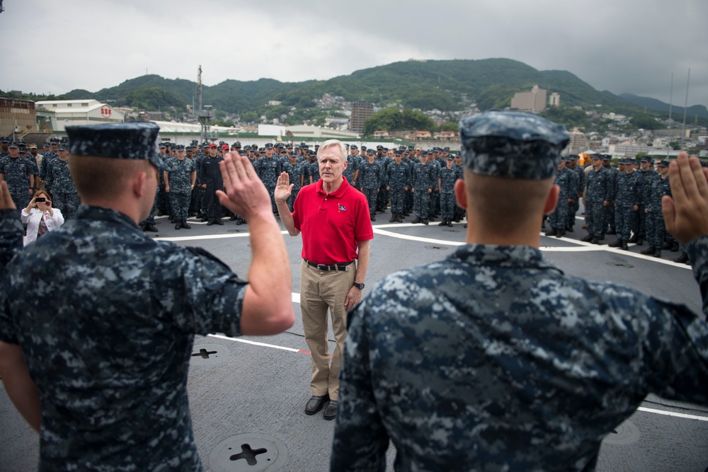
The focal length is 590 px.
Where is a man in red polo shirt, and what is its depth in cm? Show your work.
Pixel: (328, 262)
Edge pixels: (328, 417), (330, 139)
Size in the image = √((330 - 328)² + (417 - 139)²) = 278 px
Physical size ≈ 176.1 cm
Distance from the camera = focal length × physical size / size in the image = 590 × 176.1 / 278 = 373.7 cm
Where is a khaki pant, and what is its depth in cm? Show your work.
Pixel: (317, 323)
Edge pixels: (323, 270), (331, 399)
Size in the image = √((331 - 323)² + (399 - 270)²) = 129 px
Physical size ≈ 82.9 cm
Distance from the camera = focal length × physical size / size in the image = 590 × 82.9 / 129 = 379.2 cm
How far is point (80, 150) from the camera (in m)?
1.869
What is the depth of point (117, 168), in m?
1.886
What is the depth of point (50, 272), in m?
1.803
